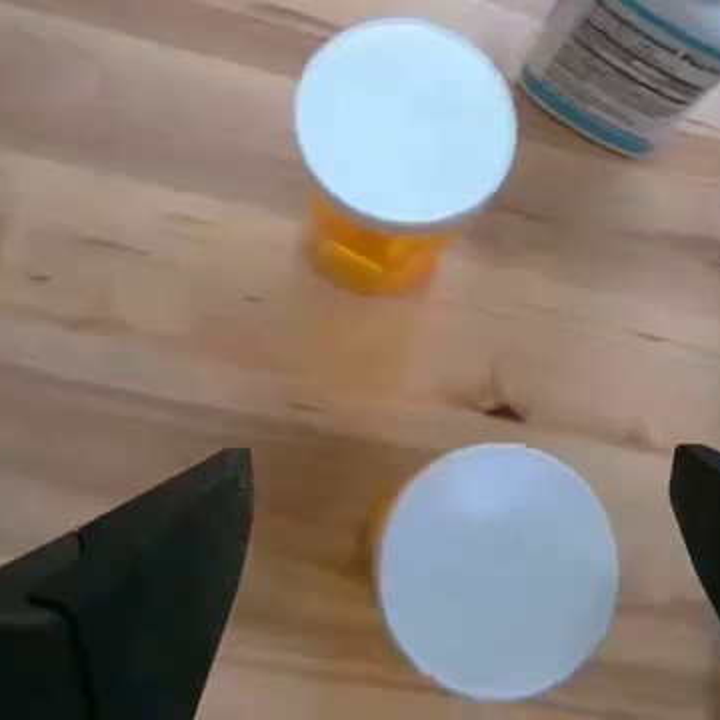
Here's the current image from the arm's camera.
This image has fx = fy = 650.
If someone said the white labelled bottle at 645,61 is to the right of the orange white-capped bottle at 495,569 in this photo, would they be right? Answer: Yes
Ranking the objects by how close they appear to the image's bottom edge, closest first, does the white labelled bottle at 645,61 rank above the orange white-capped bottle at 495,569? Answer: No
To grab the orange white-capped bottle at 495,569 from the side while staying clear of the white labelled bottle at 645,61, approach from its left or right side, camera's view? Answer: Left
